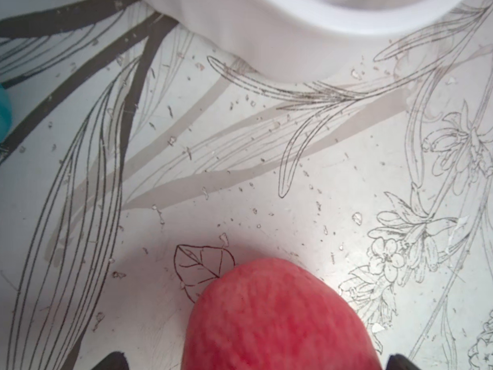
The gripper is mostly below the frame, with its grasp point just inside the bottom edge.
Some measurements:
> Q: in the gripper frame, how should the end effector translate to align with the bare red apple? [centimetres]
right by 0.6; up by 2.3
